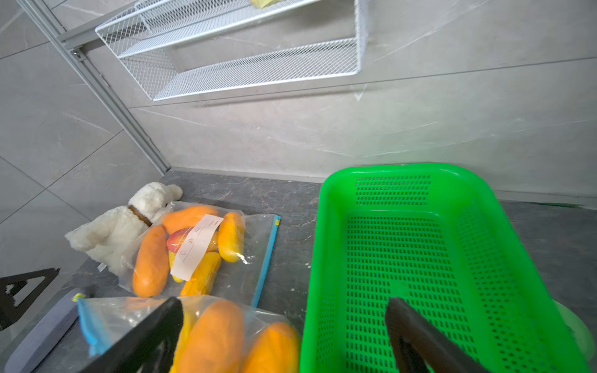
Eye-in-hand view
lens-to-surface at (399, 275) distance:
36.1 cm.
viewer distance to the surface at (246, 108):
51.5 cm.
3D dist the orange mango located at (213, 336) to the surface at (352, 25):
44.6 cm.
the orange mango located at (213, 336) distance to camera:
24.4 cm.
